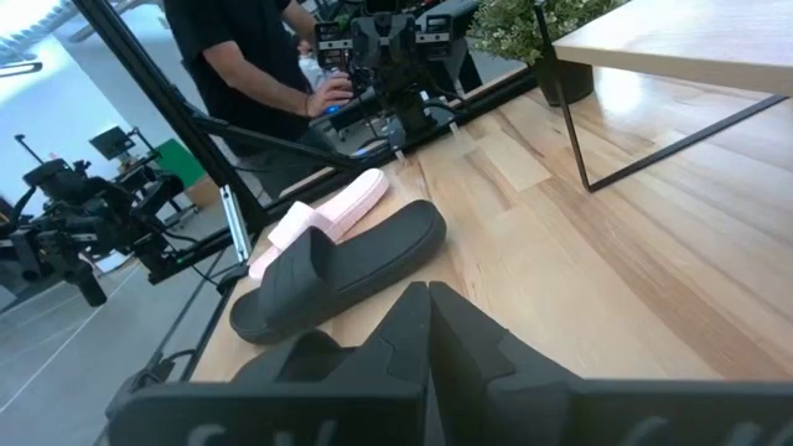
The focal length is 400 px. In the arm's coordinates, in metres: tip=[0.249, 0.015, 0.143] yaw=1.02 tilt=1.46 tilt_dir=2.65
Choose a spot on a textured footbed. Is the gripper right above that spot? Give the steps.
Textured footbed: pixel (324, 276)
Going straight down, the gripper lands: below the picture
Gap right in the picture ≈ -0.155 m
Gap up in the picture ≈ 0.254 m
Picture right, in the arm's axes = (cos(yaw), sin(yaw)) = (cos(1.02), sin(1.02)) = (0.523, 0.852)
Picture up, in the arm's axes = (-sin(yaw), cos(yaw)) = (-0.852, 0.523)
Move = gap right × picture right + gap up × picture up = -0.155 × (0.523, 0.852) + 0.254 × (-0.852, 0.523) = (-0.297, 0.001) m
New position = tip + move = (0.249, 0.015) + (-0.297, 0.001) = (-0.048, 0.016) m
Length of the move = √((-0.297)² + 0.001²) = 0.297 m
Lined up (within 0.02 m)? 0.297 ≥ 0.02, so no
